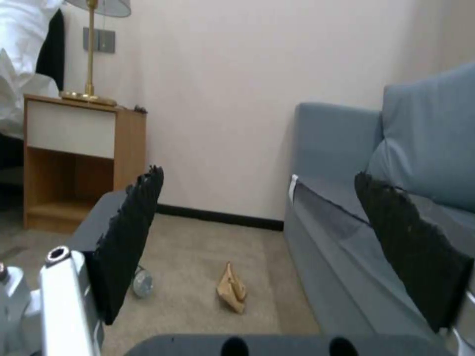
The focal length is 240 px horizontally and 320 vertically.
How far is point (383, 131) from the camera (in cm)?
120.1
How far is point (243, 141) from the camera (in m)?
1.407
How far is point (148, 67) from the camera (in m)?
1.362
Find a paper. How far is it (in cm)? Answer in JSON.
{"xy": [231, 289], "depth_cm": 78.0}
